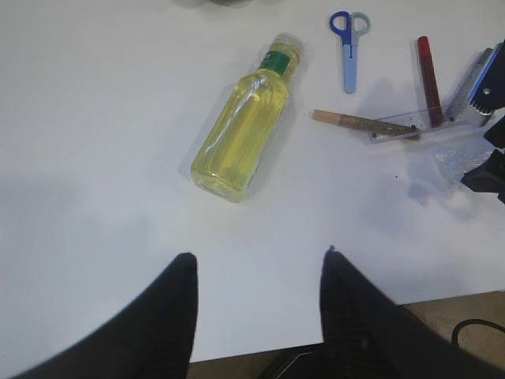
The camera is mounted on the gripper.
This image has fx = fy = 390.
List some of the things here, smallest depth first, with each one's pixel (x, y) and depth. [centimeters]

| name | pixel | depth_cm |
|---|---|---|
| yellow liquid bottle | [225, 166] | 38.6 |
| clear plastic bag | [454, 159] | 46.4 |
| dark red pen | [436, 118] | 47.0 |
| clear plastic ruler | [419, 121] | 47.1 |
| blue scissors | [349, 36] | 50.9 |

